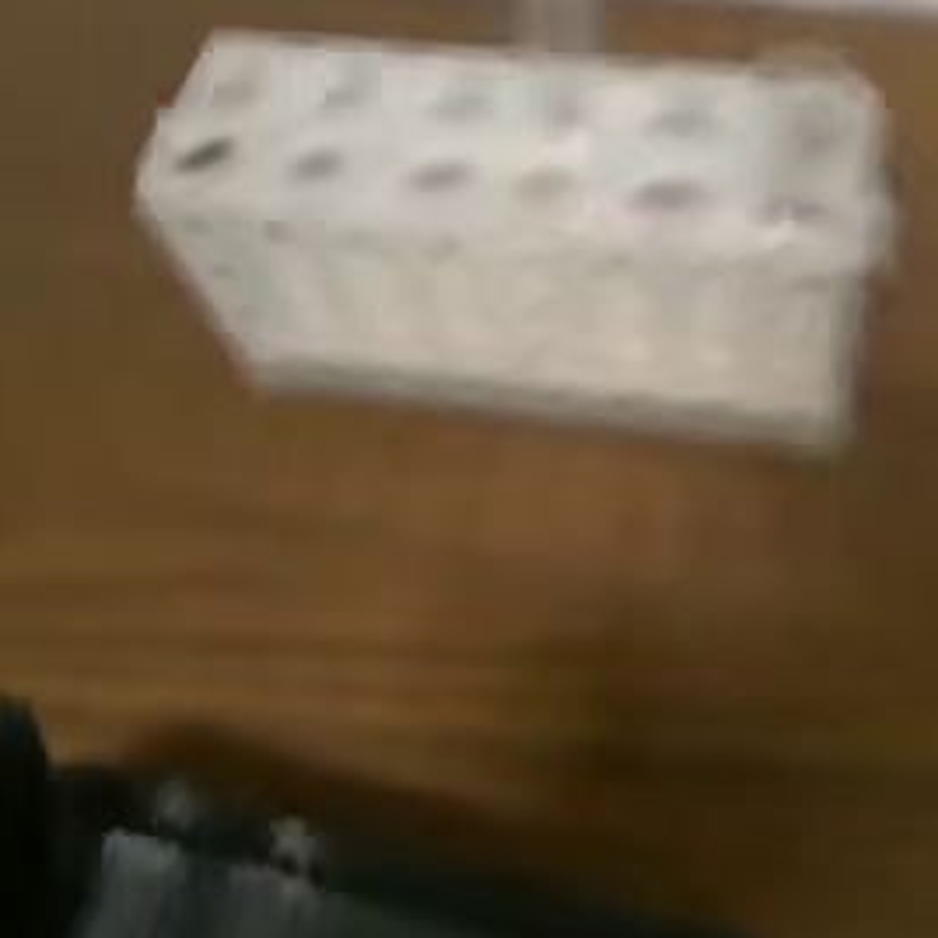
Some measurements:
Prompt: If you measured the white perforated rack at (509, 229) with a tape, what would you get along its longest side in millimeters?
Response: 182mm

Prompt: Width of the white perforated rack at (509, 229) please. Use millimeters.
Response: 104mm

